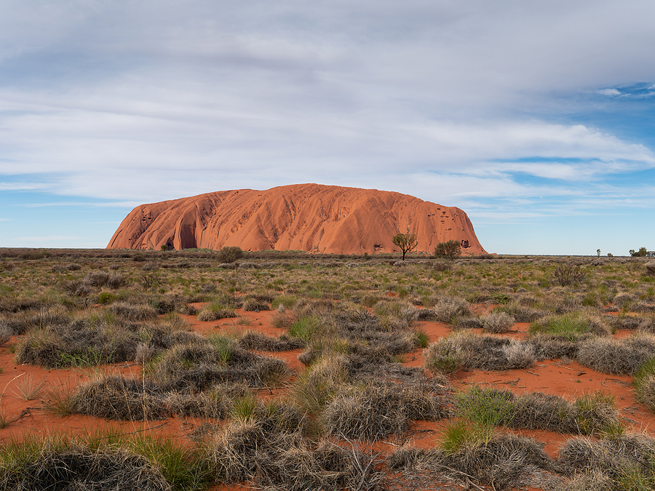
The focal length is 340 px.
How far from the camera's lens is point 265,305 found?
12.1m

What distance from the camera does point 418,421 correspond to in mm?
3969

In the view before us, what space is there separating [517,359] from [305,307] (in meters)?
5.80

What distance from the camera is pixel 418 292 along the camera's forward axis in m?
14.9

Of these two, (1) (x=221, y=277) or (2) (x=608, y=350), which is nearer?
(2) (x=608, y=350)

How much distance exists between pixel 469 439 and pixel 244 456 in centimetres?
200

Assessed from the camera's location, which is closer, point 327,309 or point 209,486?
point 209,486

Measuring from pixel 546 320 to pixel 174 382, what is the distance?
27.4 feet

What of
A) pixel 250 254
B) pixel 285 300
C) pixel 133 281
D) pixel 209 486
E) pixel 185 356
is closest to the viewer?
pixel 209 486

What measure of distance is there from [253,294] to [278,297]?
6.01ft

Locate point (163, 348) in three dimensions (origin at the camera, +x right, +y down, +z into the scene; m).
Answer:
(-3.01, 1.90, 6.30)

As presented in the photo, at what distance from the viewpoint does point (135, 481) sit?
103 inches

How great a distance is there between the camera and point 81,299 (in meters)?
12.0

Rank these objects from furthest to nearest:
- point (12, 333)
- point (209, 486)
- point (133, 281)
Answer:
point (133, 281) > point (12, 333) > point (209, 486)

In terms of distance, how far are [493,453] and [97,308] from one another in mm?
11534

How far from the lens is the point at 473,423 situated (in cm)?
367

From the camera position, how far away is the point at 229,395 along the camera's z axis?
167 inches

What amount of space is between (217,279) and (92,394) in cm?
1702

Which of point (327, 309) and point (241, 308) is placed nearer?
point (327, 309)

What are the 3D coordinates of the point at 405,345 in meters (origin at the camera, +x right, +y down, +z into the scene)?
(1.55, 2.01, 6.86)

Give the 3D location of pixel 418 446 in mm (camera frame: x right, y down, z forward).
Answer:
(886, 1955, 3326)

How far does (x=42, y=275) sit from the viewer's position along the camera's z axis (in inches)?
856

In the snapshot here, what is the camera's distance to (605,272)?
24.0 m
